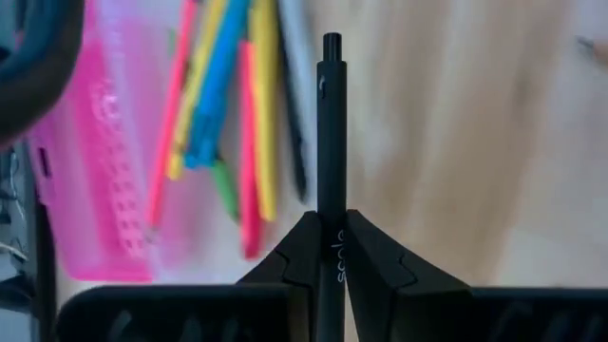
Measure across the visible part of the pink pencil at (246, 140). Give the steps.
Physical span ≈ 12.9 cm
Opposite edges: (242, 41), (252, 257)
Apparent span = √((252 − 242)² + (257 − 41)²) = 216 px
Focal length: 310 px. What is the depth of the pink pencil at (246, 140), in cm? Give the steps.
Distance = focal length × physical span ÷ apparent span = 310 × 12.9 ÷ 216 = 18.5 cm
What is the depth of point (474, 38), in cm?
13.7
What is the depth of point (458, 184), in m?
0.148
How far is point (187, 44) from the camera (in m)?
0.191
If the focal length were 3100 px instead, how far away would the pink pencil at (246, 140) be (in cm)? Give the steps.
Distance = focal length × physical span ÷ apparent span = 3100 × 12.9 ÷ 216 = 185.1 cm
